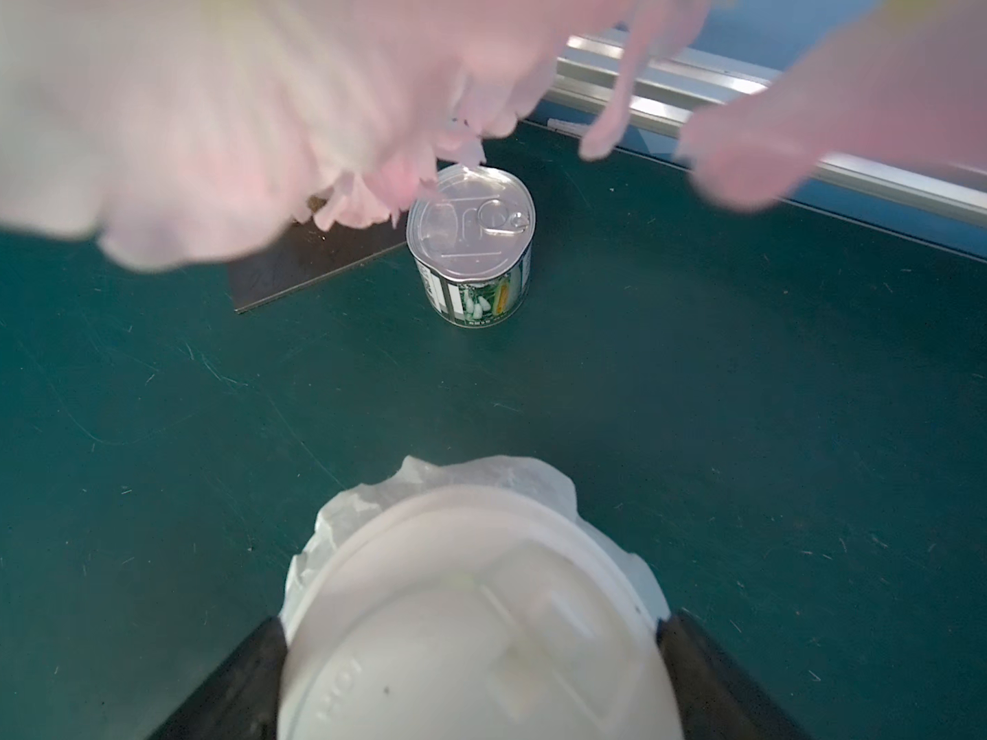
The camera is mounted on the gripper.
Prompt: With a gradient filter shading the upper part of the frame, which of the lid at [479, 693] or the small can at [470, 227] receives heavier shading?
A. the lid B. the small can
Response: B

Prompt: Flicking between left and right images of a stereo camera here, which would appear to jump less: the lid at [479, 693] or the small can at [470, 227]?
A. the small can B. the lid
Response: A

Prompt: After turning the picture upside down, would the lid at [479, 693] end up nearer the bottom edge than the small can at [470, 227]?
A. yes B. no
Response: B

